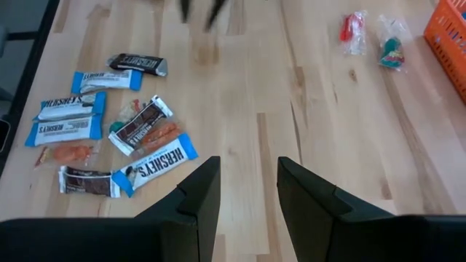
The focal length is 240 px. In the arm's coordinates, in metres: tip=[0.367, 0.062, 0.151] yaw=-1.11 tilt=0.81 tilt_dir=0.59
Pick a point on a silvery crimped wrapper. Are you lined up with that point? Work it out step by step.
Silvery crimped wrapper: at (151, 65)
Spot straight below the gripper: (261, 211)
Error right in the picture: about -0.139 m
Error up in the picture: about 0.185 m
Picture right, in the arm's axes = (cos(yaw), sin(yaw)) = (cos(-1.11), sin(-1.11)) = (0.445, -0.896)
Picture up, in the arm's axes = (-sin(yaw), cos(yaw)) = (0.896, 0.445)
Move = error right * picture right + error up * picture up = -0.139 * (0.445, -0.896) + 0.185 * (0.896, 0.445) = (0.104, 0.207) m
Target = tip + move = (0.367, 0.062) + (0.104, 0.207) = (0.471, 0.269) m
Length of the move = sqrt(0.104^2 + 0.207^2) = 0.232 m
Lined up (within 0.02 m)? 0.232 >= 0.02, so no
